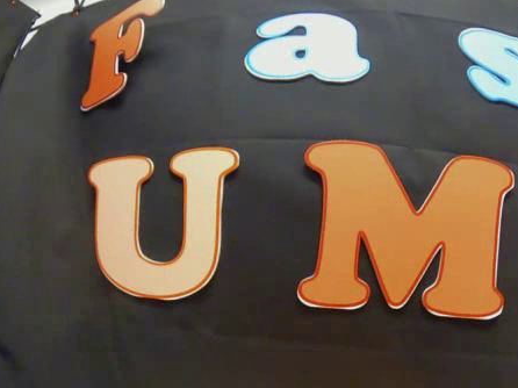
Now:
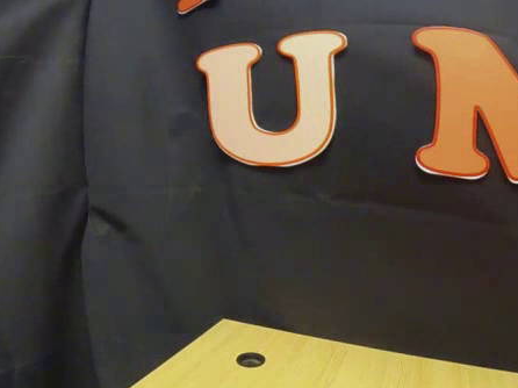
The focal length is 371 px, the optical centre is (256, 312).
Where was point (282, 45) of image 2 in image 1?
[175, 162]
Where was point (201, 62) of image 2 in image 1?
[93, 174]
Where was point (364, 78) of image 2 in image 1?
[252, 202]
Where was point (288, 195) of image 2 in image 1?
[171, 329]
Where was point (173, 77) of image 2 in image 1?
[66, 185]
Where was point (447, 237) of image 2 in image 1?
[329, 364]
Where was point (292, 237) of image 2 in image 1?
[173, 369]
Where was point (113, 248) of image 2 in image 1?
out of view
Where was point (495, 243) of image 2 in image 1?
[377, 365]
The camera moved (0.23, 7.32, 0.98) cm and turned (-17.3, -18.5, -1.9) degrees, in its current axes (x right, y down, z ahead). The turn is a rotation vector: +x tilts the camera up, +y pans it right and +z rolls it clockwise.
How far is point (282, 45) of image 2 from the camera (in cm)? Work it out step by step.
Same point in image 1: (175, 162)
Lens distortion: too large to triangulate
Estimated depth ≈ 52.7 cm
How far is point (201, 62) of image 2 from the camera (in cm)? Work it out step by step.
Same point in image 1: (93, 174)
Lens distortion: too large to triangulate
Estimated depth ≈ 61.1 cm
